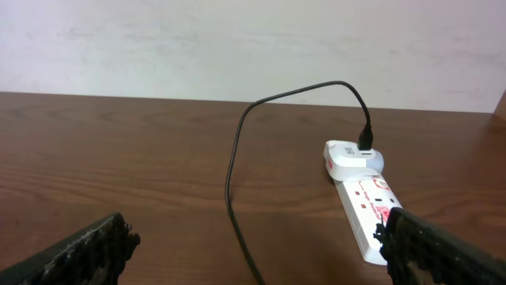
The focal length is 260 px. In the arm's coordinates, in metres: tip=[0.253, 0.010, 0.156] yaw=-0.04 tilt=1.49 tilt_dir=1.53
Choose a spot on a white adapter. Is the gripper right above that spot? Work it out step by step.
White adapter: pixel (353, 165)
Where the gripper would land: below the image
Offset right in the image: about 0.131 m
Offset up in the image: about 0.207 m
Image right, in the arm's axes = (cos(yaw), sin(yaw)) = (cos(-0.04), sin(-0.04)) = (0.999, -0.040)
Image up, in the arm's axes = (-sin(yaw), cos(yaw)) = (0.040, 0.999)
Move = offset right * image right + offset up * image up = 0.131 * (0.999, -0.040) + 0.207 * (0.040, 0.999) = (0.139, 0.202) m
Target = tip + move = (0.253, 0.010) + (0.139, 0.202) = (0.392, 0.212) m
Distance to move = sqrt(0.139^2 + 0.202^2) = 0.245 m
Lined up (within 0.02 m)? 0.245 >= 0.02, so no
